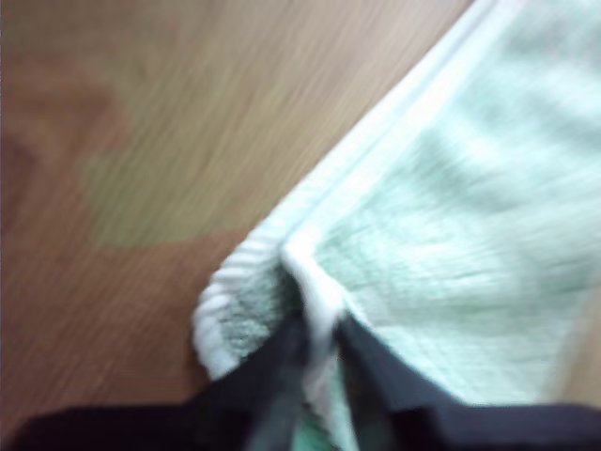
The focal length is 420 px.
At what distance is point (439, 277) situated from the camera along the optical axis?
16.3 cm

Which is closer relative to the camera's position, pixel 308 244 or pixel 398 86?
pixel 308 244

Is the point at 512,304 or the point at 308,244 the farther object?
the point at 512,304

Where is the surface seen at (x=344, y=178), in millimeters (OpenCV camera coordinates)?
(14, -19, 158)

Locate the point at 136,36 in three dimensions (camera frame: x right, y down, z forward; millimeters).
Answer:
(-57, -65, 143)

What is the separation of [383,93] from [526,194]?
3.05 inches

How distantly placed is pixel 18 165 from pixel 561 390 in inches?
9.34

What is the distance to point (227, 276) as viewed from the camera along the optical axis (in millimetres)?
141

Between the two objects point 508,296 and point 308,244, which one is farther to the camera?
point 508,296

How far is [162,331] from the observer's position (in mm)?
136

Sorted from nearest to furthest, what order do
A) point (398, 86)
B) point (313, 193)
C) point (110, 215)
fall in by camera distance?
point (110, 215) → point (313, 193) → point (398, 86)

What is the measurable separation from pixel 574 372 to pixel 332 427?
14.1cm

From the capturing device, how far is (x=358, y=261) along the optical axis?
15.2 centimetres

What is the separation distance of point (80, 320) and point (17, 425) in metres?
0.032

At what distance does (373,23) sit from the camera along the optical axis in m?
0.183

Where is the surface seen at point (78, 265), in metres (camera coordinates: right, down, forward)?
(-0.069, 0.010, 0.128)

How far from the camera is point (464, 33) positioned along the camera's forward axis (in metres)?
0.194

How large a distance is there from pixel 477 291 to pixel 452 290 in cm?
1.3

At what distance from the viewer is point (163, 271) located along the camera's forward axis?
5.43 inches

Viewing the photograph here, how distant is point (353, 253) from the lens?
15.2cm

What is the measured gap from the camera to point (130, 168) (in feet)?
0.451

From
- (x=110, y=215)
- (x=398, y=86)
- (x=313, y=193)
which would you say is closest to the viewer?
(x=110, y=215)

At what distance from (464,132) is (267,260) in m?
0.102
